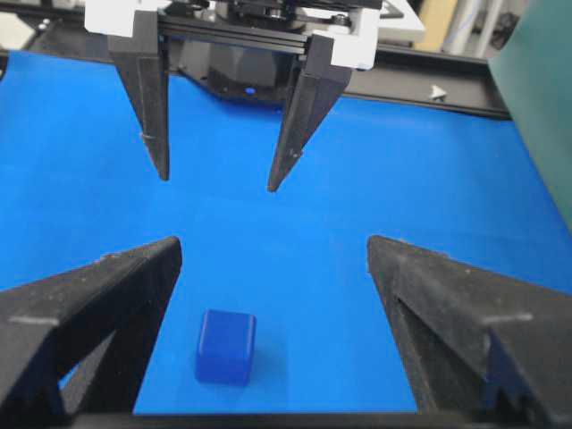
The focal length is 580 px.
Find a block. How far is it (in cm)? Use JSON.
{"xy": [225, 346], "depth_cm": 40.5}
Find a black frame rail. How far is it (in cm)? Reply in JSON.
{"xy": [465, 88], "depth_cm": 85.9}
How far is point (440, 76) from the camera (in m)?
0.879
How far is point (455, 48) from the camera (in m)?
2.727
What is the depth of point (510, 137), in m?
0.768
